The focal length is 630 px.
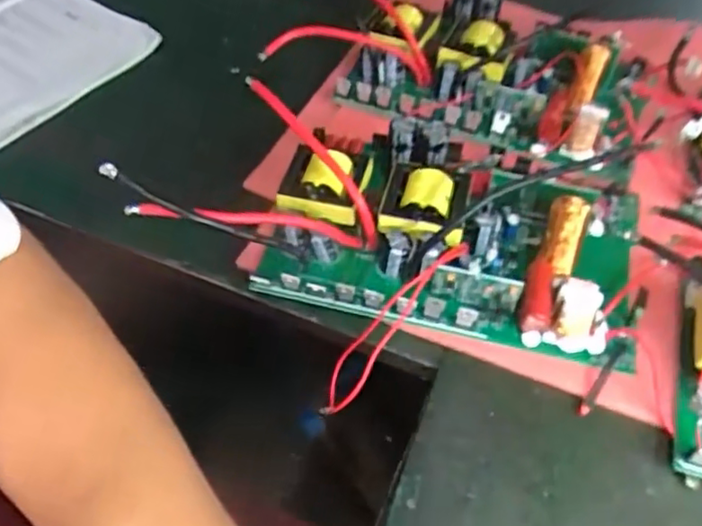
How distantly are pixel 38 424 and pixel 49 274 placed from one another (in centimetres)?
8.0

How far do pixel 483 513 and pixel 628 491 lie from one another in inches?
2.86

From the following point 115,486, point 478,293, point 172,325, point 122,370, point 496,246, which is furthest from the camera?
point 172,325

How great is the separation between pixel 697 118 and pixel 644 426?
0.214 m

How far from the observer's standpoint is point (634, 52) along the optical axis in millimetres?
520

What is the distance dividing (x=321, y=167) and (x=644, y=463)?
23.0cm

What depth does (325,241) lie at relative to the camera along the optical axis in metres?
0.351

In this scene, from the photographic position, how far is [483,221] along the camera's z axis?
36.8cm

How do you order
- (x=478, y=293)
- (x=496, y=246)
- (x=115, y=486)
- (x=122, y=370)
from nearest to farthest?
(x=115, y=486) → (x=122, y=370) → (x=478, y=293) → (x=496, y=246)

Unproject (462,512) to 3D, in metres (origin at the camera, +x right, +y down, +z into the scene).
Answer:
(0.052, 0.116, 0.293)

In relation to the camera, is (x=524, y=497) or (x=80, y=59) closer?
(x=524, y=497)

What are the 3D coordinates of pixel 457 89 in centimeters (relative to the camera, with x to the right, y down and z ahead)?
(8.1, -13.1, 47.7)

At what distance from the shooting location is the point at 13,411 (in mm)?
268

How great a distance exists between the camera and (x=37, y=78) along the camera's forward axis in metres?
0.487

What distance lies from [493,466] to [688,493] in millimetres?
92

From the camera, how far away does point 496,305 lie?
0.350 meters

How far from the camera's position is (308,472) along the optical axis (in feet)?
3.608

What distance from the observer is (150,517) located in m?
0.256

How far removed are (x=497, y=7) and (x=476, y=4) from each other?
2.0cm

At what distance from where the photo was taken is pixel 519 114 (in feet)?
1.501

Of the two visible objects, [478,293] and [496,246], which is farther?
[496,246]

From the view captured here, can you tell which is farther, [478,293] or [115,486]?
[478,293]

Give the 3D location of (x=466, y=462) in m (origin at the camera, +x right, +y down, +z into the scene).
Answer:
(0.056, 0.097, 0.306)
